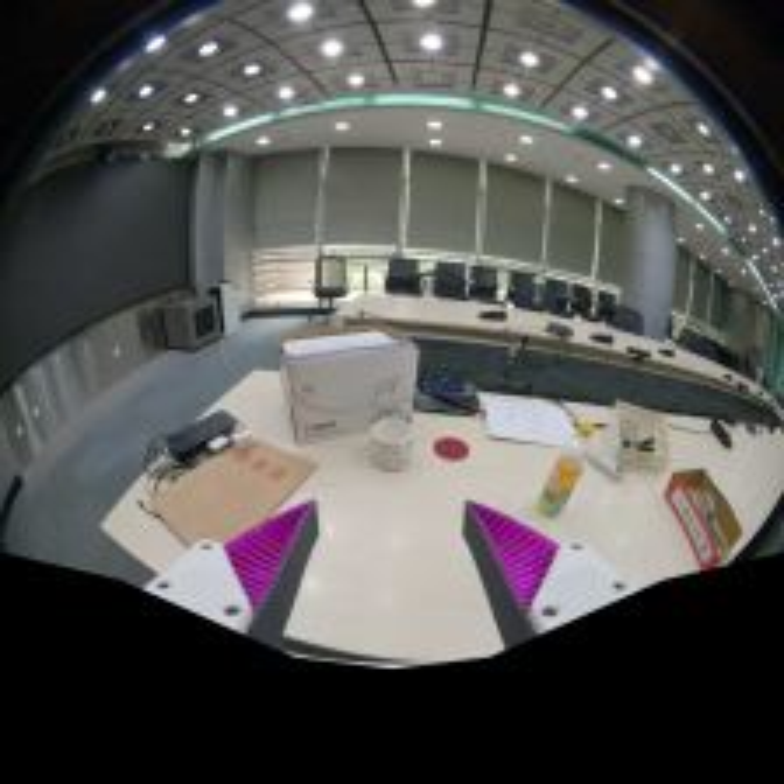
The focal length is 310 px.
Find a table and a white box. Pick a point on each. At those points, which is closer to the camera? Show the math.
Table: at (421, 561), depth ~ 45.4 cm
White box: at (348, 379), depth ~ 68.8 cm
Compare the depths: 45.4 < 68.8
Closer to the camera: table
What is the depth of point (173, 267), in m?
3.087
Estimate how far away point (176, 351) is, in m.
3.415
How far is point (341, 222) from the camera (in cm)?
462.2
